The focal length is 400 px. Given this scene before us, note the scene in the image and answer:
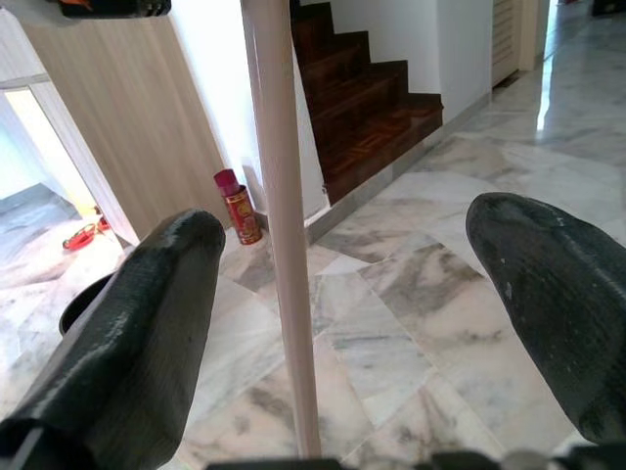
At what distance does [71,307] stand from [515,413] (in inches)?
44.57

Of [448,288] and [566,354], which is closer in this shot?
[566,354]

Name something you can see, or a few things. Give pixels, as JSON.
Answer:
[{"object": "handle", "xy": [285, 225]}]

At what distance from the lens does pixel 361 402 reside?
0.945 meters

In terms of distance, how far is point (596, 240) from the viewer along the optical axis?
0.070m

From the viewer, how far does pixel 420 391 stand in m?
0.934

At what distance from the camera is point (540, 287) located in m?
0.073

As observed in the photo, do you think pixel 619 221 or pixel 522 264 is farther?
pixel 619 221

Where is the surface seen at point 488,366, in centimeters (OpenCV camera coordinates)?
(42.7, 31.6, 94.4)

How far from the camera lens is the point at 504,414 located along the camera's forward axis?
85.2 centimetres

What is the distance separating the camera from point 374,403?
935mm

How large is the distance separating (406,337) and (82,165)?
1376mm

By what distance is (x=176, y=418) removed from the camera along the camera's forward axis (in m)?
0.079

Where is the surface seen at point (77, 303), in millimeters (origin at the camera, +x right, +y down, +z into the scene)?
(-648, 187, 1085)

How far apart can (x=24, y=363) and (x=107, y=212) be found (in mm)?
661

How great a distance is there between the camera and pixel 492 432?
0.830 m

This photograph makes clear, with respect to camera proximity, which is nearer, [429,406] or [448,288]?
[429,406]

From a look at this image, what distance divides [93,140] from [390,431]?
1.275 meters
